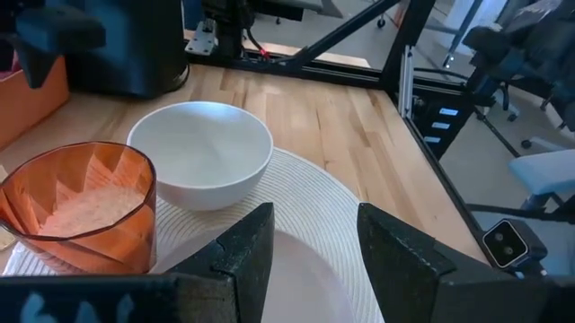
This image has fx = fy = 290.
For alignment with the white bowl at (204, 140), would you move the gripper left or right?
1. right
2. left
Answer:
2
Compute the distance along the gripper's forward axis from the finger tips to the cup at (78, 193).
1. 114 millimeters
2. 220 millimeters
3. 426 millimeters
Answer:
1
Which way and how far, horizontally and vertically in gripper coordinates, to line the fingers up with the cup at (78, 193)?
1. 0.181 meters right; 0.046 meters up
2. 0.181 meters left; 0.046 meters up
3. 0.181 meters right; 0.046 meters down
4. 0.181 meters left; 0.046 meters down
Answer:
4
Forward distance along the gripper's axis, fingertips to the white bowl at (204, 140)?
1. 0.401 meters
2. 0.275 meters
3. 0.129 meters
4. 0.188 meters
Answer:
2
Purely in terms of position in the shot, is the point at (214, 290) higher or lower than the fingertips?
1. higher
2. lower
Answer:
2
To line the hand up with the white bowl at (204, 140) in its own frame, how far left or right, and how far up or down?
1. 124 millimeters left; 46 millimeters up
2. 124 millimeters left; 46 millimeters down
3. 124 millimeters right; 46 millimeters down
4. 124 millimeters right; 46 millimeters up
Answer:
2
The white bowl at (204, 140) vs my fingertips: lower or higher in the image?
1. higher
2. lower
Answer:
1
